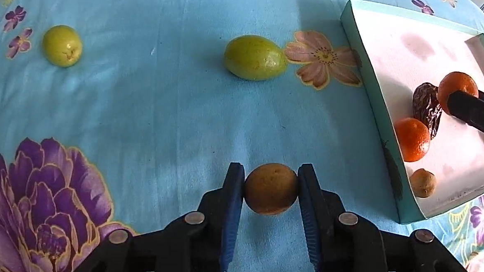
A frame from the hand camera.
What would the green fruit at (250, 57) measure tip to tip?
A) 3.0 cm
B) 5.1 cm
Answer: B) 5.1 cm
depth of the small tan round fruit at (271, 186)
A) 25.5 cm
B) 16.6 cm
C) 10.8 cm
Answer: C) 10.8 cm
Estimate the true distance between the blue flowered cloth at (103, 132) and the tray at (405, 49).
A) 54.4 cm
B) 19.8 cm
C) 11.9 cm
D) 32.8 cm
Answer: D) 32.8 cm
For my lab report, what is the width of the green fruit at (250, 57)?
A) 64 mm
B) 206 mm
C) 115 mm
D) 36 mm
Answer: D) 36 mm
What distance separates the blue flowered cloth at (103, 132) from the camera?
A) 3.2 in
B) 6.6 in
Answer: B) 6.6 in
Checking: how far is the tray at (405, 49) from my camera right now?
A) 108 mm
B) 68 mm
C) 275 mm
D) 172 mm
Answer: C) 275 mm
